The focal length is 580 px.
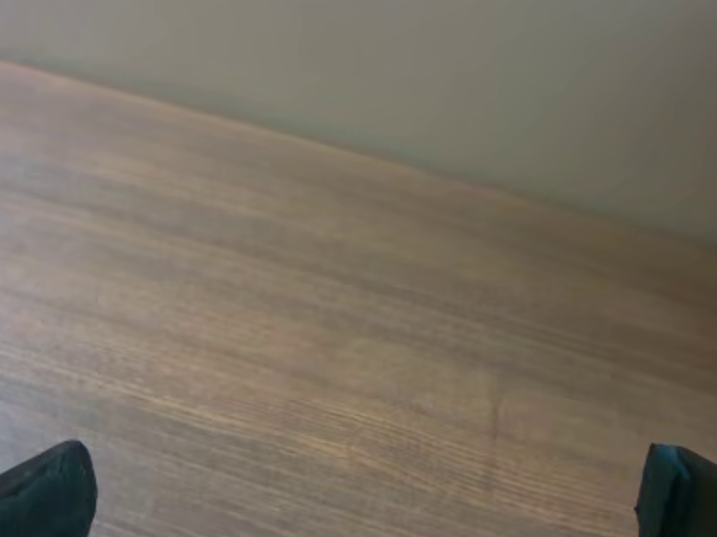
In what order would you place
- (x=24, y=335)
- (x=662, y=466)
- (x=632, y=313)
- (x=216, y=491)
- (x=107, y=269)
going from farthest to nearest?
(x=632, y=313) → (x=107, y=269) → (x=24, y=335) → (x=216, y=491) → (x=662, y=466)

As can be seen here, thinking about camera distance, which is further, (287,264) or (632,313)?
(632,313)

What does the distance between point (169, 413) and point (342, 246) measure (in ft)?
0.652

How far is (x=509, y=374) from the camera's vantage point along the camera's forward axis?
0.363 m

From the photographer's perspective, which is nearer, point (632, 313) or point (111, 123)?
point (632, 313)

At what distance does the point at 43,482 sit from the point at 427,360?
292 mm

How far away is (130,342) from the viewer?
1.062 ft

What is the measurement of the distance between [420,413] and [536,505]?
7.5cm

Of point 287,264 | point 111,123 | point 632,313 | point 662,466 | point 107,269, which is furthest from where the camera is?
point 111,123

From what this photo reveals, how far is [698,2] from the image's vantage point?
48.8cm

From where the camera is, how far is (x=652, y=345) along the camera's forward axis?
1.367 feet

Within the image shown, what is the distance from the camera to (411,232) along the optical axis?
487 mm

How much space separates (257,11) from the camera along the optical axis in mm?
559

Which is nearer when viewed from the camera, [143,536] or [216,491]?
[143,536]

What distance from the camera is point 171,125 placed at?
569 mm

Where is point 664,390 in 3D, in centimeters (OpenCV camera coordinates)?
(20.5, 8.2, 37.9)

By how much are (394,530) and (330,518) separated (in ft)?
0.097

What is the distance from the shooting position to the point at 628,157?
0.570 metres

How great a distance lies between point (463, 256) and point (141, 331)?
0.255 m

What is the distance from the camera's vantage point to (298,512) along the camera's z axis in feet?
0.848

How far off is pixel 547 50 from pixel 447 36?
0.309ft

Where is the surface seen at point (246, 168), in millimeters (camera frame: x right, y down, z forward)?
(-101, -91, 525)

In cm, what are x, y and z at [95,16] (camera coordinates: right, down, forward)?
(-26.8, -25.7, 58.9)
